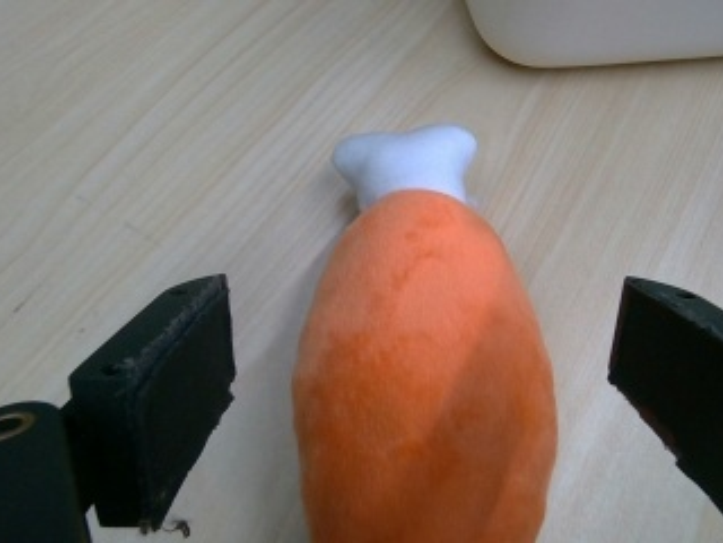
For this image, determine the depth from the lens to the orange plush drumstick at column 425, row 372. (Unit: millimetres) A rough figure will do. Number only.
124

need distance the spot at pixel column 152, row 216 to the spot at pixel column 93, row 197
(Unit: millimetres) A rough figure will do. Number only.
27

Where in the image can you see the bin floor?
Bin floor not visible

